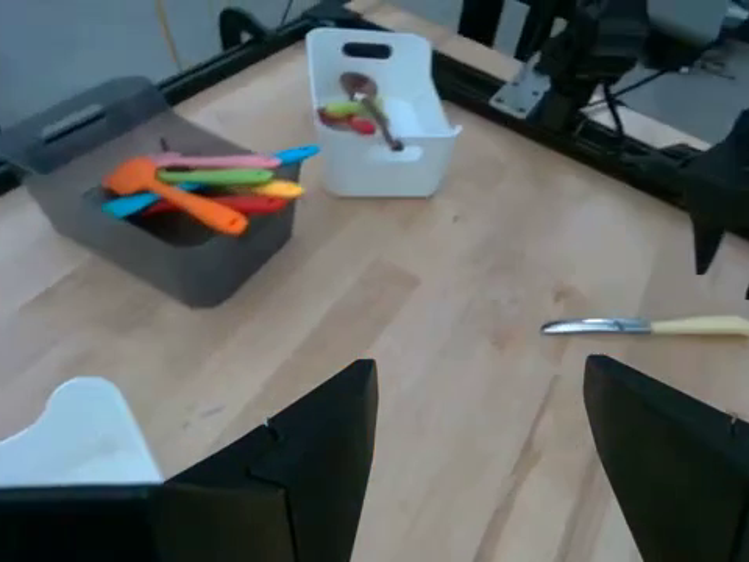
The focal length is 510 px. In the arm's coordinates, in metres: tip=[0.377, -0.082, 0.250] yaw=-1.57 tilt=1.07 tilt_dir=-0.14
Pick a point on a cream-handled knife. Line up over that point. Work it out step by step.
Cream-handled knife: at (701, 325)
Going straight down, the gripper lands: below the picture
Offset right in the picture ≈ 0.306 m
Offset up in the picture ≈ 0.221 m
Picture right, in the arm's axes = (cos(yaw), sin(yaw)) = (cos(-1.57), sin(-1.57)) = (0.001, -1.000)
Picture up, in the arm's axes = (-sin(yaw), cos(yaw)) = (1.000, 0.001)
Move = offset right · picture right + offset up · picture up = 0.306 · (0.001, -1.000) + 0.221 · (1.000, 0.001) = (0.221, -0.306) m
New position = tip + move = (0.377, -0.082) + (0.221, -0.306) = (0.598, -0.388) m
Distance to move = √(0.221² + (-0.306)²) = 0.377 m
Already lined up (within 0.02 m)? 0.377 ≥ 0.02, so no
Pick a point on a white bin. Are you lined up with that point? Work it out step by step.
White bin: at (372, 170)
Going straight down, the gripper lands: below the picture
Offset right in the picture ≈ -0.017 m
Offset up in the picture ≈ 0.341 m
Picture right, in the arm's axes = (cos(yaw), sin(yaw)) = (cos(-1.57), sin(-1.57)) = (0.001, -1.000)
Picture up, in the arm's axes = (-sin(yaw), cos(yaw)) = (1.000, 0.001)
Move = offset right · picture right + offset up · picture up = -0.017 · (0.001, -1.000) + 0.341 · (1.000, 0.001) = (0.341, 0.017) m
New position = tip + move = (0.377, -0.082) + (0.341, 0.017) = (0.718, -0.065) m
Distance to move = √(0.341² + 0.017²) = 0.341 m
Lined up (within 0.02 m)? 0.341 ≥ 0.02, so no
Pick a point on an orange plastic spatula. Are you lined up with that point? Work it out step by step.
Orange plastic spatula: at (130, 180)
Going straight down, the gripper lands: below the picture
Offset right in the picture ≈ -0.222 m
Offset up in the picture ≈ 0.296 m
Picture right, in the arm's axes = (cos(yaw), sin(yaw)) = (cos(-1.57), sin(-1.57)) = (0.001, -1.000)
Picture up, in the arm's axes = (-sin(yaw), cos(yaw)) = (1.000, 0.001)
Move = offset right · picture right + offset up · picture up = -0.222 · (0.001, -1.000) + 0.296 · (1.000, 0.001) = (0.296, 0.222) m
New position = tip + move = (0.377, -0.082) + (0.296, 0.222) = (0.673, 0.140) m
Distance to move = √(0.296² + 0.222²) = 0.370 m
Lined up (within 0.02 m)? 0.370 ≥ 0.02, so no
